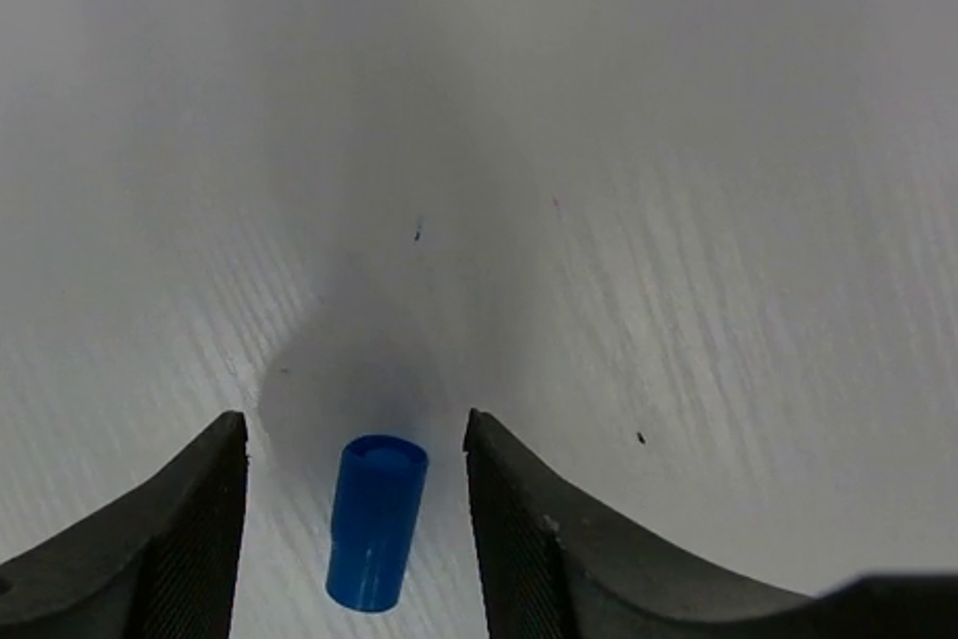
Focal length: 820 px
<question>How long do you think the small dark blue cap located at column 380, row 483 is (metres)? Round it.</question>
<answer>~0.03 m.</answer>
<question>Guess how far the small dark blue cap located at column 380, row 483 is from the lens. Give it in metres. Round it.</question>
<answer>~0.15 m.</answer>
<question>Does the small dark blue cap located at column 380, row 483 fit in 0.03 m of space side to side? Write 1 for yes and 0 for no.</question>
<answer>1</answer>
